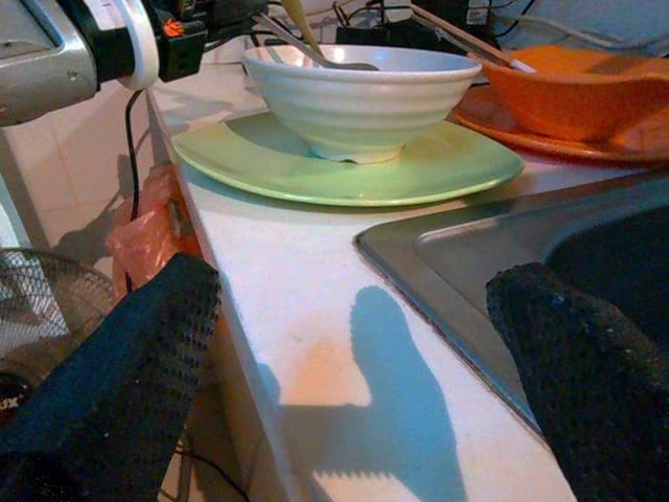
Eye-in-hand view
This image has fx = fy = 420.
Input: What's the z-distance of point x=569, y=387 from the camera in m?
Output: 0.072 meters
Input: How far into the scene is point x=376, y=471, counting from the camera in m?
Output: 0.108 meters
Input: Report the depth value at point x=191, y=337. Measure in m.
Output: 0.082 meters
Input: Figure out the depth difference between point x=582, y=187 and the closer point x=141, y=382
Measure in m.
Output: 0.208 meters
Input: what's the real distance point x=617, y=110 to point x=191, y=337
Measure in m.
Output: 0.352 meters
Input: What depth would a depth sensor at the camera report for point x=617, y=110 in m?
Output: 0.309 meters
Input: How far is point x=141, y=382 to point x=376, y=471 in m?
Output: 0.072 meters
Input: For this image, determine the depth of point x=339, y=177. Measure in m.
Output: 0.260 meters
